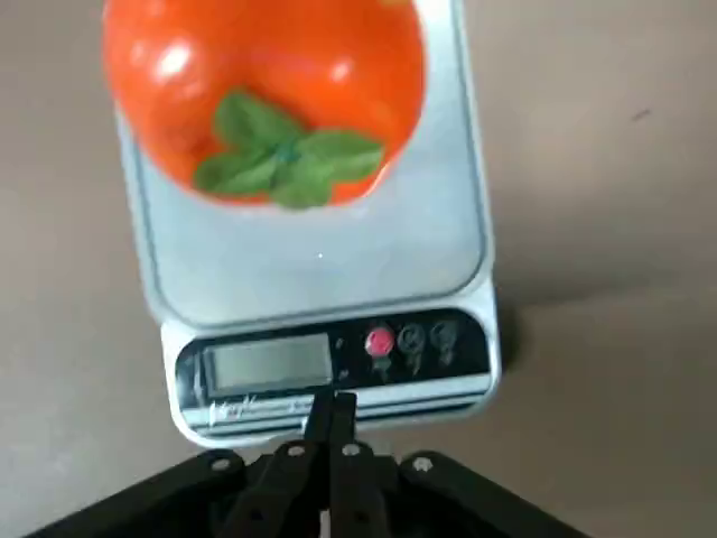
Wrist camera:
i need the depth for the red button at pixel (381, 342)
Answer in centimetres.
Roughly 20 centimetres from the viewpoint.

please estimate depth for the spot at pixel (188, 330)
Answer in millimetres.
Depth: 178 millimetres.

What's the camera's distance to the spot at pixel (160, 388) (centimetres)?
It's roughly 21 centimetres from the lens.

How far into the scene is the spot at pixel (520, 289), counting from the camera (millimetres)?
The spot at pixel (520, 289) sits about 215 millimetres away.

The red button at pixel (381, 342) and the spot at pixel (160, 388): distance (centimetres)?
approx 11 centimetres

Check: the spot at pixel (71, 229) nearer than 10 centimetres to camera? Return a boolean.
False

